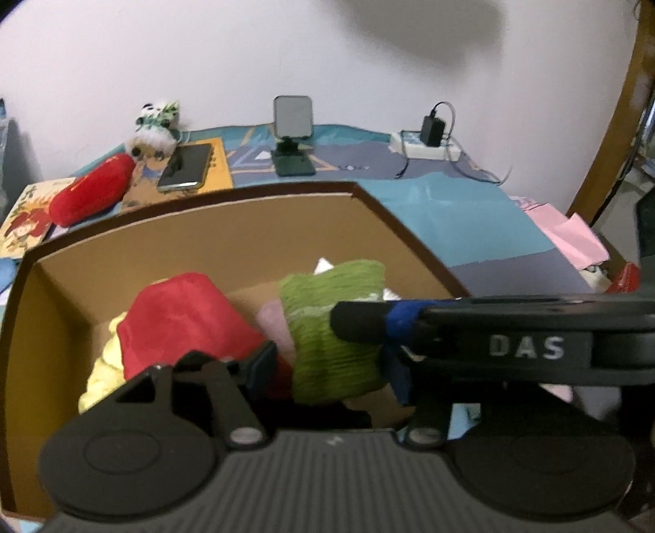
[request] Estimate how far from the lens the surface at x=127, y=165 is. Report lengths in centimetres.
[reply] Approximately 41 centimeters.
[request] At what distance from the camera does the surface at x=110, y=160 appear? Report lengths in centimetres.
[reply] Approximately 38 centimeters.
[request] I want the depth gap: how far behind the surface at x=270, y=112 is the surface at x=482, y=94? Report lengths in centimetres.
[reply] Approximately 9 centimeters.
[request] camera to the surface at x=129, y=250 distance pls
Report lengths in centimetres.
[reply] Approximately 22 centimeters.
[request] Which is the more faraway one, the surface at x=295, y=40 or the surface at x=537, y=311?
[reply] The surface at x=295, y=40.
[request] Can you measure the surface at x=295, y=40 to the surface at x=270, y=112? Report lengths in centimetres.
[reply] Approximately 17 centimeters.
